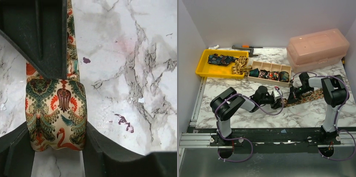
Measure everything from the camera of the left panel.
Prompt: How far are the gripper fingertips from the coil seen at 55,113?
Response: 3.8 cm

